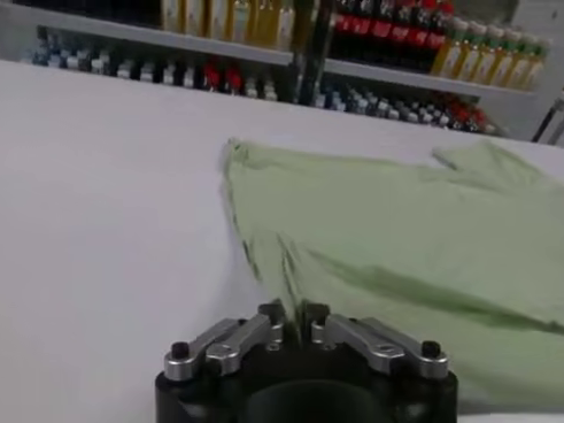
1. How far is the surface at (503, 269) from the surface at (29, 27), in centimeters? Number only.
165.7
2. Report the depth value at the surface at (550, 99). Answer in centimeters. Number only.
145.2
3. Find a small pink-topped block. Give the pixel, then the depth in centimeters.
No small pink-topped block in view
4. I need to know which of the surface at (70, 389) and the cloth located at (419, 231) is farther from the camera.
cloth located at (419, 231)
